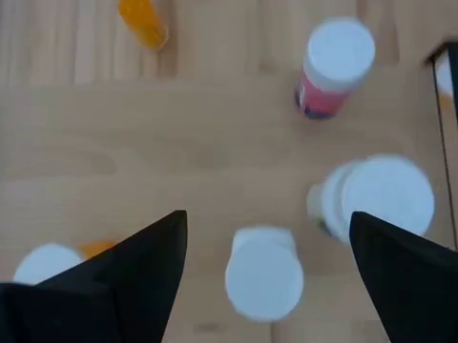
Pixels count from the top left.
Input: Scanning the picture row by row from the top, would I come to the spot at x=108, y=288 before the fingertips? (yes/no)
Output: No.
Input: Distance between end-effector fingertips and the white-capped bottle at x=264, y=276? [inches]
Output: 2.1 inches from the fingertips.
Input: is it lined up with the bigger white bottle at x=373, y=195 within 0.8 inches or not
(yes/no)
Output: no
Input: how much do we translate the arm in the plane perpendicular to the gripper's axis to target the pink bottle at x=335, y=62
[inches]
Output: It needs 1.6 inches to the right and 2.2 inches up.
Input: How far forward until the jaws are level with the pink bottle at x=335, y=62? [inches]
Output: About 3.6 inches along the axis.
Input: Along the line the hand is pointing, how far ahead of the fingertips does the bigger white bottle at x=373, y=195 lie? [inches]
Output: The bigger white bottle at x=373, y=195: 1.5 inches.
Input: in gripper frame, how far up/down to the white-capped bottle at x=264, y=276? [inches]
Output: The gripper's vertical error to the white-capped bottle at x=264, y=276, expressed in its own frame, is 1.8 inches down.
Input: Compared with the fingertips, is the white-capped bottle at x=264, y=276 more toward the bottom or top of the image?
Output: The white-capped bottle at x=264, y=276 is closer to the bottom edge than the fingertips.
